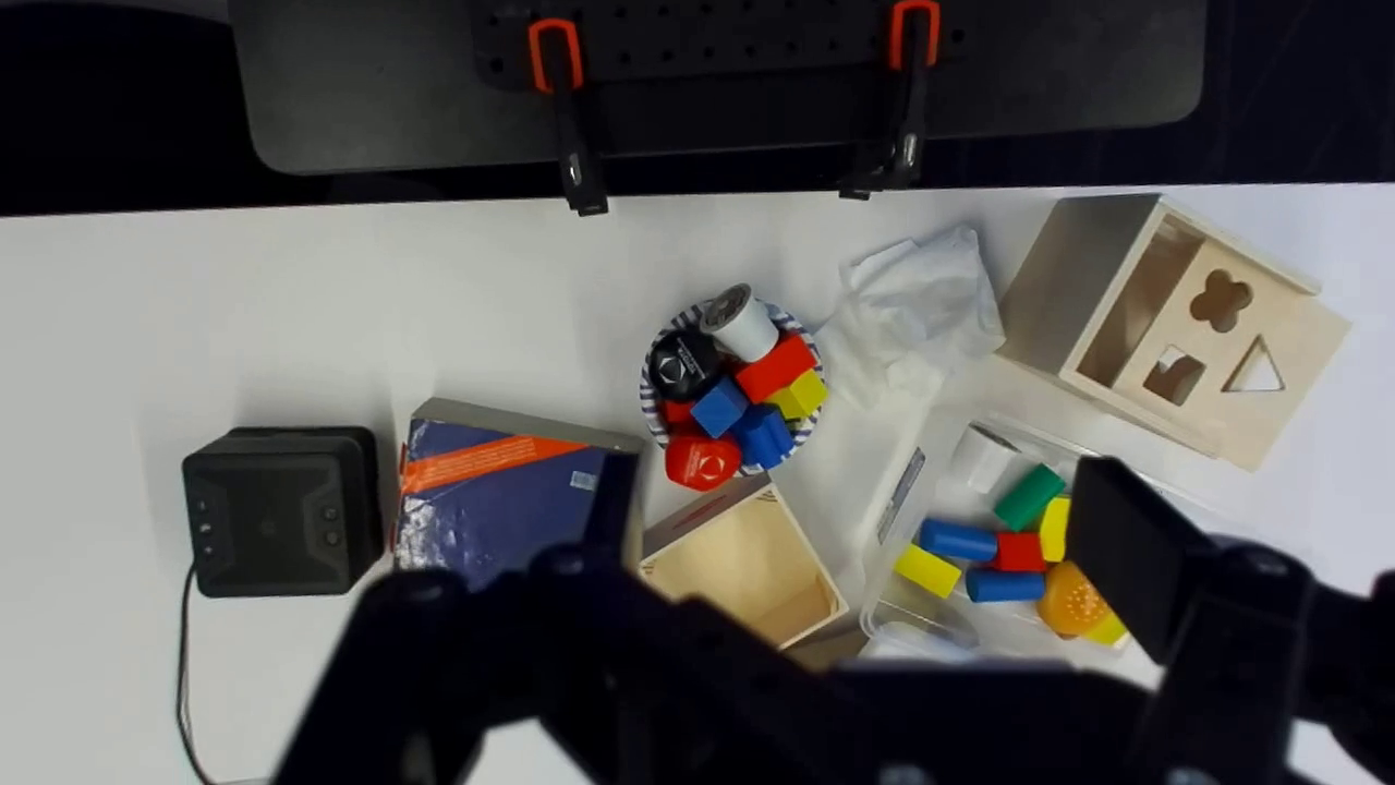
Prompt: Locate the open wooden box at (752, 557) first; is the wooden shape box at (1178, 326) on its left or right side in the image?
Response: Right.

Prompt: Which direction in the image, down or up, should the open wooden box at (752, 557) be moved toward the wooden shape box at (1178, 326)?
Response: Up.

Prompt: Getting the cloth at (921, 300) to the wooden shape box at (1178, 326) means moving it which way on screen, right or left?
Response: Right.

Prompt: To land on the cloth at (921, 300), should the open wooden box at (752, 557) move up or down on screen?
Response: Up.

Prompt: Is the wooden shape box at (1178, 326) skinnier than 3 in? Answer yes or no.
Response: No.

